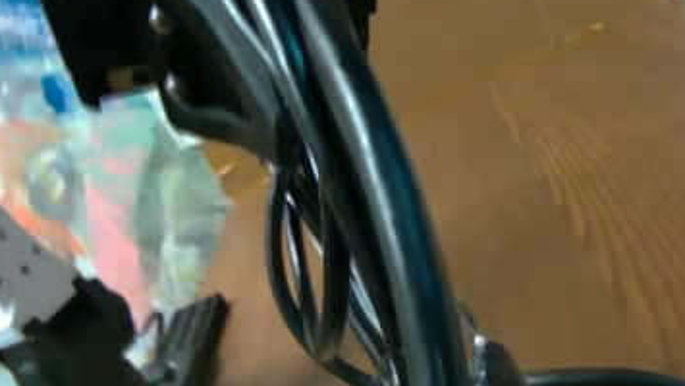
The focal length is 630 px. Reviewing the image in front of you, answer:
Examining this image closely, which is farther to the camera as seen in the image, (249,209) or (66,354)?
(249,209)

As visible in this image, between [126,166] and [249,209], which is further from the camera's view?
[126,166]

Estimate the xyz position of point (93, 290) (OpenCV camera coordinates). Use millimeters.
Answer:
(-194, 77, 532)

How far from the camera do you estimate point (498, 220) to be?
0.621m

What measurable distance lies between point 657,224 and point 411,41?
0.574 m

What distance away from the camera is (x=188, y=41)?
7.06 inches

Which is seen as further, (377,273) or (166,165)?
(166,165)

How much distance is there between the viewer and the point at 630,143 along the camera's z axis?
0.621m

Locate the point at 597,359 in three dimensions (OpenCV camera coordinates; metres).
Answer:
(0.176, 0.116, 0.414)

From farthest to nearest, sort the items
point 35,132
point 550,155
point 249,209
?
point 35,132 > point 249,209 > point 550,155

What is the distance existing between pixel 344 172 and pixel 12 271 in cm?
46.5

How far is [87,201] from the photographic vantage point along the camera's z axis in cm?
112.8

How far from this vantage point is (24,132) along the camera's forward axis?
108.1 centimetres

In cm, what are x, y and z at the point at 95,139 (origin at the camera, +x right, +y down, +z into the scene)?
(-39.5, -8.7, 108.4)

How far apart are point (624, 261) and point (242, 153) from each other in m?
0.724

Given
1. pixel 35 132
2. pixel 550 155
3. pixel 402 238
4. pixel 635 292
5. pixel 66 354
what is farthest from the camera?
pixel 35 132

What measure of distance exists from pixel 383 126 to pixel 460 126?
2.662 feet

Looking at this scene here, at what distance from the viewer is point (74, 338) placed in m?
0.511

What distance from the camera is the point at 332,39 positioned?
0.300 ft

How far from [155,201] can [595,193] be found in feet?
2.573

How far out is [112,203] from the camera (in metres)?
1.129

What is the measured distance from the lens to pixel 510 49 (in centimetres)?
97.2

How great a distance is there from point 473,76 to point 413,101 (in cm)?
10.6
